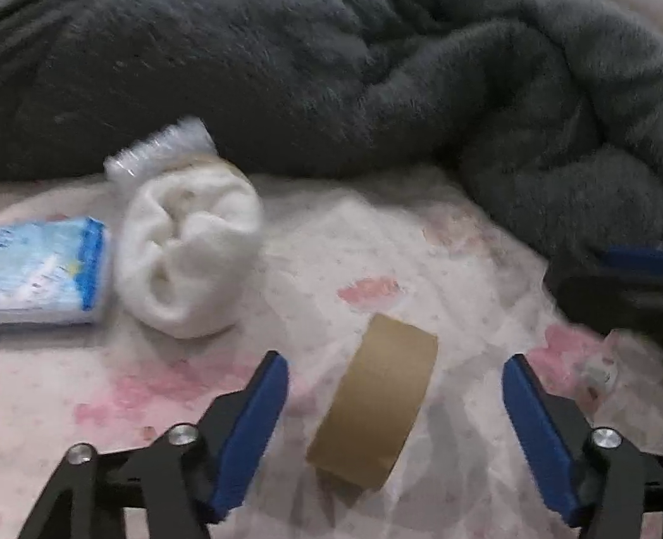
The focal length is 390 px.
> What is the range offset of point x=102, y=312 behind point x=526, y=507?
3.9 cm
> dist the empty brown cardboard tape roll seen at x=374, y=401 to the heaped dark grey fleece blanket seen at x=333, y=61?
20.8 cm
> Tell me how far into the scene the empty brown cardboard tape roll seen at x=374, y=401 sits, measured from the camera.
8.9 cm
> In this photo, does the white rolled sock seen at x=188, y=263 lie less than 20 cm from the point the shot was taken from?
Yes
